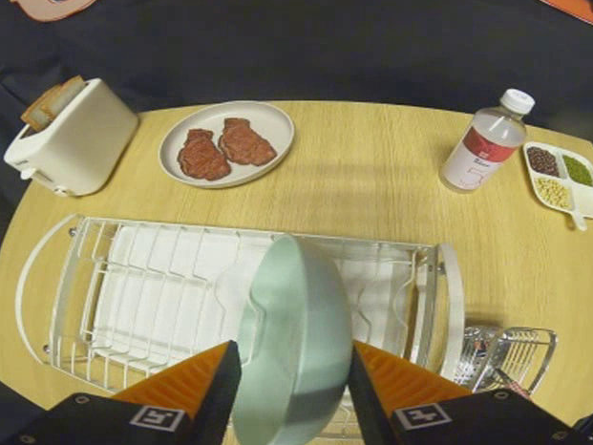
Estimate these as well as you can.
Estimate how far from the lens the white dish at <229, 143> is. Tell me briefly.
42.8 centimetres.
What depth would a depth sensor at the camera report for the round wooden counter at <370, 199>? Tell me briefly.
Depth: 38.8 centimetres.
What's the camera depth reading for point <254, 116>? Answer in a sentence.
That's 45.3 centimetres.
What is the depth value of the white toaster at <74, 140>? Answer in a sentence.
Its depth is about 35.8 centimetres.
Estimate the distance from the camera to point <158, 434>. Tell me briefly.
Maybe 5.8 centimetres.
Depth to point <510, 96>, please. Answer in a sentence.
The depth is 20.7 centimetres.
